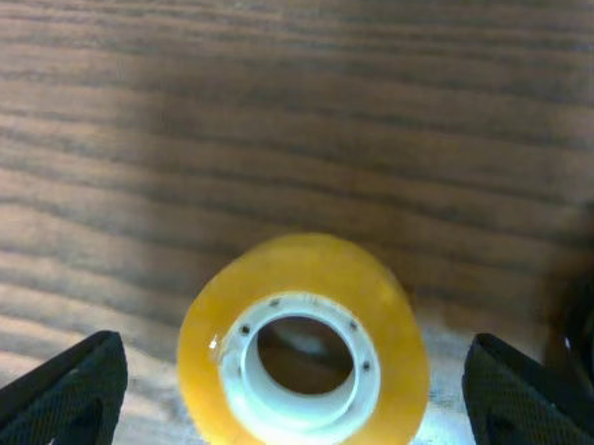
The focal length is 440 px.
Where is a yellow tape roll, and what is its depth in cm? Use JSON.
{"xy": [307, 272], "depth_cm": 9.2}
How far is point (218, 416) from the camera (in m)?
0.097
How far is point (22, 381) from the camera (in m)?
0.069
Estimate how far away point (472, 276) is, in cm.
10.5
